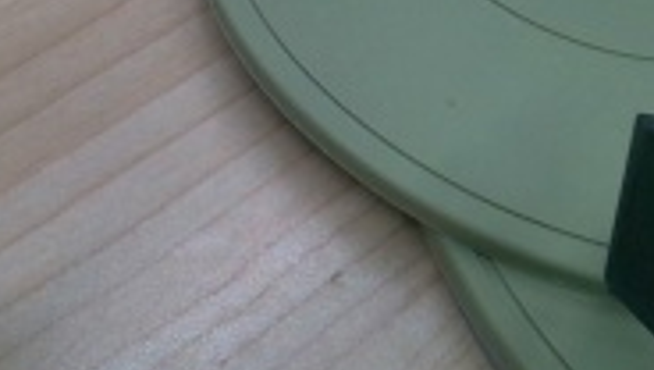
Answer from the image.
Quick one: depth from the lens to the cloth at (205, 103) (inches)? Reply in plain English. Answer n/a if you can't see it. n/a
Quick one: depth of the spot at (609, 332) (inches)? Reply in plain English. The camera's distance to the spot at (609, 332) comes out to 4.7in.
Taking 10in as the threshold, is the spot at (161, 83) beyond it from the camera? no
